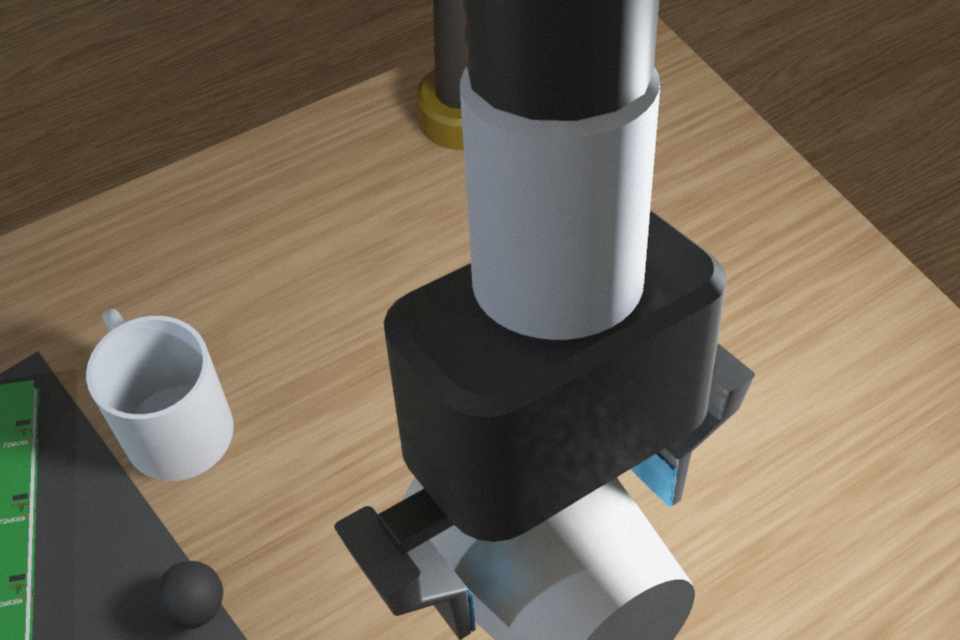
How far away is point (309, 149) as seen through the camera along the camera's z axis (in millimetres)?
865

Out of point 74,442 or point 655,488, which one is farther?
point 74,442

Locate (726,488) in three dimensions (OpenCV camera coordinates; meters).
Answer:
(0.162, 0.111, 0.711)

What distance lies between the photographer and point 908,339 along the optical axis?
77.6 centimetres

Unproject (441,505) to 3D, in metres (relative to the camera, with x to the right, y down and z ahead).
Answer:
(-0.011, 0.051, 0.300)

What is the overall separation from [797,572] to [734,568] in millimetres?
40

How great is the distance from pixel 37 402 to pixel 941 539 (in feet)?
1.985

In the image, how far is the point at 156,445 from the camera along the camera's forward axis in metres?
0.664

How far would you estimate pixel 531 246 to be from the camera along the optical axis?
0.246m

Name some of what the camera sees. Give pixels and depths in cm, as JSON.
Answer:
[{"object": "ball", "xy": [188, 595], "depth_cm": 62.7}]

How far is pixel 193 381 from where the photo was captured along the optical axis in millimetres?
735

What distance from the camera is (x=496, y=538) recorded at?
292 millimetres

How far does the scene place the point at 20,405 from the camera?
2.366 feet

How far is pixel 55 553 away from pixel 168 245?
0.244 metres

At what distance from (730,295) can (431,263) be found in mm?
222

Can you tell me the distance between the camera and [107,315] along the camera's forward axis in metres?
0.688

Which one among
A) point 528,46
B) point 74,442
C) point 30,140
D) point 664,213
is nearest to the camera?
point 528,46

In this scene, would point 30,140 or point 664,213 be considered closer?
point 664,213
